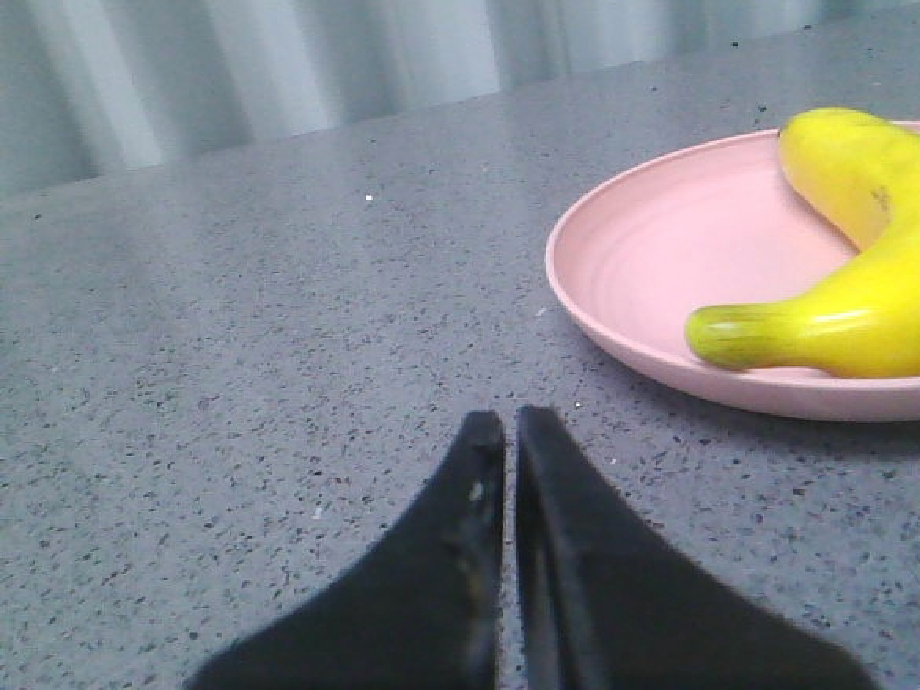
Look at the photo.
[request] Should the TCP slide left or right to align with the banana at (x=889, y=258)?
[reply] It's right for the banana at (x=889, y=258).
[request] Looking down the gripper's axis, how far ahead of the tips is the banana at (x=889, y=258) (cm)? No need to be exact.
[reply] About 10 cm, forward only.
